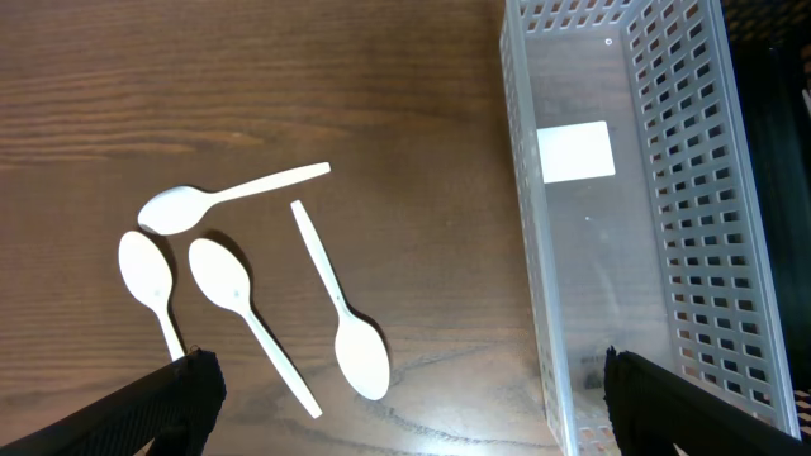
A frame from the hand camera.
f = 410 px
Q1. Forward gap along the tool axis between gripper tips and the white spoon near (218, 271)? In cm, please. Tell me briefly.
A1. About 20.8 cm.

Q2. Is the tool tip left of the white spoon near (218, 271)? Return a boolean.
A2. False

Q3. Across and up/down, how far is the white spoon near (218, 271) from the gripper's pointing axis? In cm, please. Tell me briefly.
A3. You'd move 15.2 cm left and 10.3 cm down.

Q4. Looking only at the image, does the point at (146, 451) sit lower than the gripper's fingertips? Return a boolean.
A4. True.

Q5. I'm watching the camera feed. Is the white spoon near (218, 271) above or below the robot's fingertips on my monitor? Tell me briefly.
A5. In the camera image, the white spoon near (218, 271) is above the robot's fingertips.

